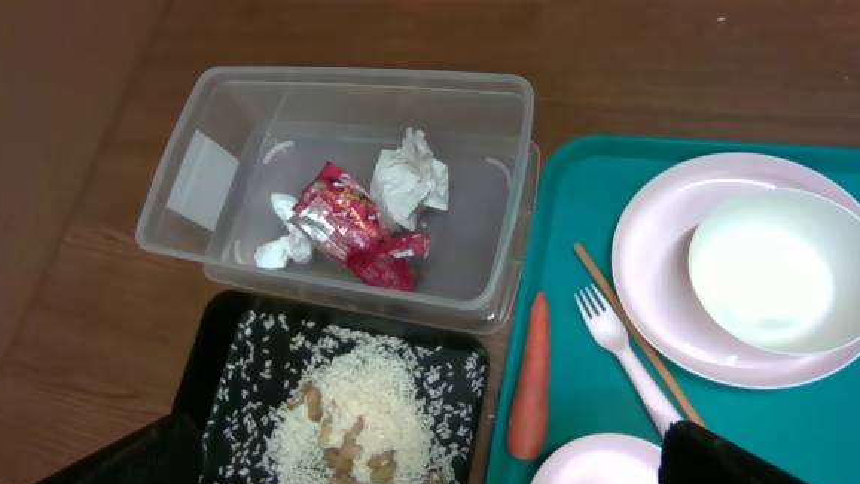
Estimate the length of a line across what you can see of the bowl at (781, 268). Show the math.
Real size ~ 11.6 cm
Edges: (757, 348), (818, 195)
Apparent size = sqrt((818 - 757)**2 + (348 - 195)**2) = 165 px
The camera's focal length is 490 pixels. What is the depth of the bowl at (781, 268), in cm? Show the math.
Depth = focal length * real size / apparent size = 490 * 11.6 / 165 = 34.4 cm
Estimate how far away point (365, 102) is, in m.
0.43
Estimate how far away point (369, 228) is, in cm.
42.8
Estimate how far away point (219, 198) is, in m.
0.48
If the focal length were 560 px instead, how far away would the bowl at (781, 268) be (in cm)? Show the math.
Depth = focal length * real size / apparent size = 560 * 11.6 / 165 = 39.4 cm
